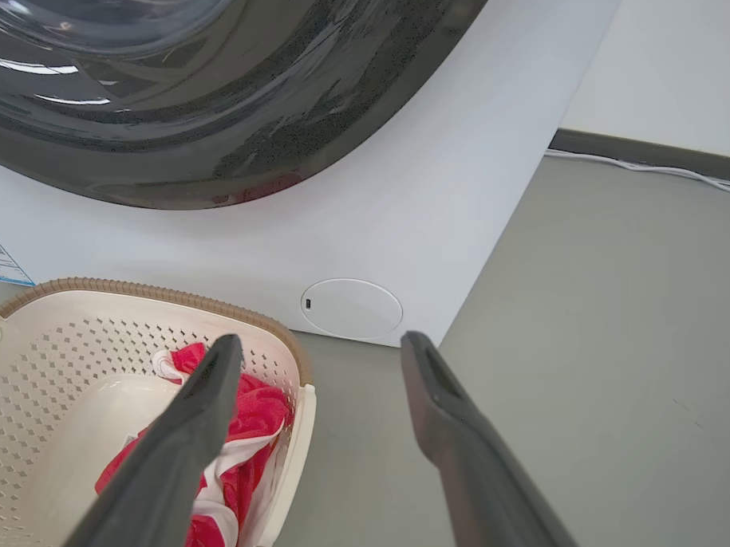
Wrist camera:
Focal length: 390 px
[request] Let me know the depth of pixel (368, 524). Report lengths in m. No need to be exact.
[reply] 0.37 m.
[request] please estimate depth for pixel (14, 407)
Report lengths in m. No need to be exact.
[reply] 0.33 m.
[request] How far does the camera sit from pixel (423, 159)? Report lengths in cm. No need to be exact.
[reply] 30 cm.
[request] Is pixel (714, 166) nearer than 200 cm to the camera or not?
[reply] Yes.
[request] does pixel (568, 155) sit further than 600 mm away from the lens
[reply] Yes.
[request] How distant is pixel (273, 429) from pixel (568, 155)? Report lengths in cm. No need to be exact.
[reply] 86 cm.
